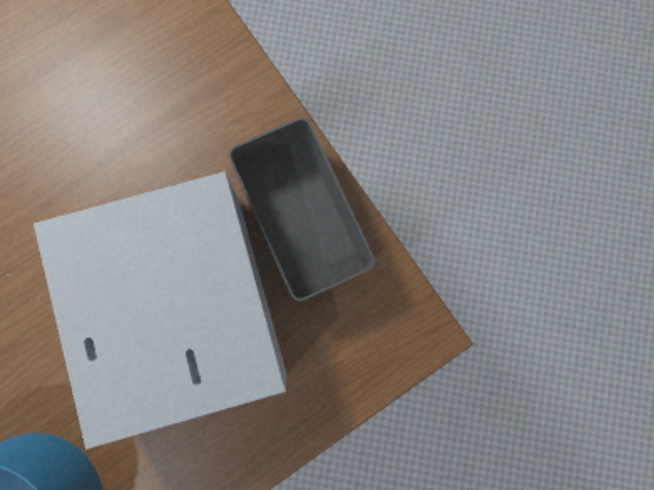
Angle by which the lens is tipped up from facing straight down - 10°
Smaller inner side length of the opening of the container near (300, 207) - 7.0 cm
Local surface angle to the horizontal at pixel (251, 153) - 88°
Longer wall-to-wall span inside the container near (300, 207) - 13.6 cm
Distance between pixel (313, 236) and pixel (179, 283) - 13.6 cm
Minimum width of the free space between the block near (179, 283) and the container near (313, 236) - 0.7 cm
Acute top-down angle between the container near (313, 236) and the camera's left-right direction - 65°
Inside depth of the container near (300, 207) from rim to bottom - 4.5 cm
